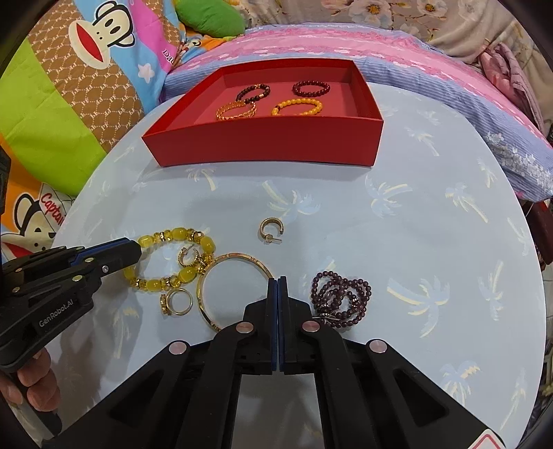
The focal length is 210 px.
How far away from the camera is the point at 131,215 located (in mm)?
193

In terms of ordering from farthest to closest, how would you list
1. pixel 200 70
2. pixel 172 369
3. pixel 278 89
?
pixel 200 70, pixel 278 89, pixel 172 369

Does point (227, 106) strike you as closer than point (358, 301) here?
No

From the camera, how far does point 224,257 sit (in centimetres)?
15.1

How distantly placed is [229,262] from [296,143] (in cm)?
11.2

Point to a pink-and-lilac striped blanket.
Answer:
(345, 45)

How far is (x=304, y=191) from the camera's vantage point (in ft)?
0.568

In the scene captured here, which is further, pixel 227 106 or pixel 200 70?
pixel 200 70

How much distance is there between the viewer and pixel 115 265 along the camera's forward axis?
11.7 cm

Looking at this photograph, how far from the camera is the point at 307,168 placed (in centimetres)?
18.7

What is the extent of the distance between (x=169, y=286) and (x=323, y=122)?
0.567 ft

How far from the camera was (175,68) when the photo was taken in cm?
43.8

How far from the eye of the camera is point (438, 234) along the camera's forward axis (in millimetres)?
136

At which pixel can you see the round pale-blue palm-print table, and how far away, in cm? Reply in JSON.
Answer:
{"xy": [397, 221], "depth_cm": 14.8}

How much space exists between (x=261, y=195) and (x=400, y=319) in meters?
0.141

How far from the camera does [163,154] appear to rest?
0.666 ft

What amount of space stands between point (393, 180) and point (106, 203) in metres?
0.332

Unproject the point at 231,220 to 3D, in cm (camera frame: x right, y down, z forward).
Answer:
(-3.6, -0.9, 16.8)

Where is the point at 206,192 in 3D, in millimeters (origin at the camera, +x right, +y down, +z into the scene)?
(-66, -37, 189)
